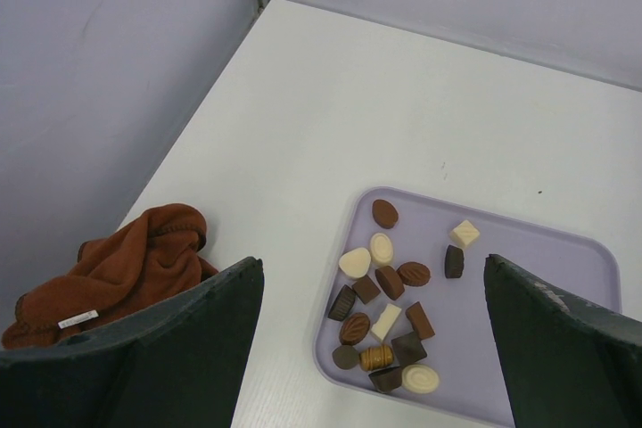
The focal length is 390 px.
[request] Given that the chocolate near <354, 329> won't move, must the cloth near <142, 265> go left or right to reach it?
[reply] right
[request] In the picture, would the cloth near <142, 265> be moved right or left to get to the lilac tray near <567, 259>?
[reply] right
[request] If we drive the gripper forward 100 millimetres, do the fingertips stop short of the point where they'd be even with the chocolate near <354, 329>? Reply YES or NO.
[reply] NO
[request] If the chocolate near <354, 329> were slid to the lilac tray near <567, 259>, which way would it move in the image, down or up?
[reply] up
